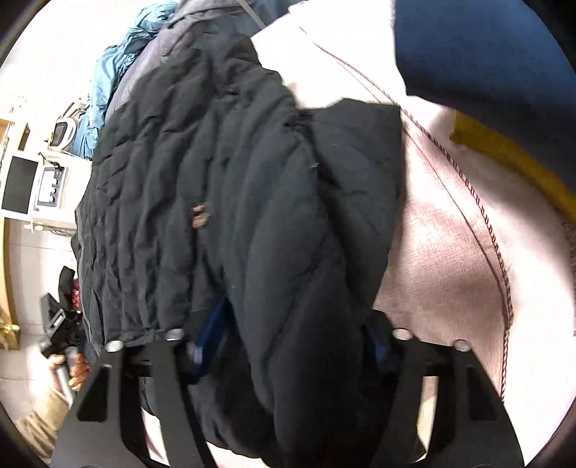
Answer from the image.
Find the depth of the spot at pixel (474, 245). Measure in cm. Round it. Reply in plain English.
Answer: From the viewpoint of this photo, the spot at pixel (474, 245) is 11 cm away.
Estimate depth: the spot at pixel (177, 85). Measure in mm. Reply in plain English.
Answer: The depth of the spot at pixel (177, 85) is 147 mm.
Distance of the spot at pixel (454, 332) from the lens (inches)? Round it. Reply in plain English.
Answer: From the lens, the spot at pixel (454, 332) is about 4 in away.
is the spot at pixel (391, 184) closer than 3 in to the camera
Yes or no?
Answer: No.
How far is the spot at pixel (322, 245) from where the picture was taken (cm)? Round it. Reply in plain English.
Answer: Along the camera's viewing axis, the spot at pixel (322, 245) is 8 cm out.
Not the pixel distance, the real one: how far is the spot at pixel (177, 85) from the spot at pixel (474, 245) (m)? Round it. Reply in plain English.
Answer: The direct distance between the spot at pixel (177, 85) and the spot at pixel (474, 245) works out to 0.27 m.
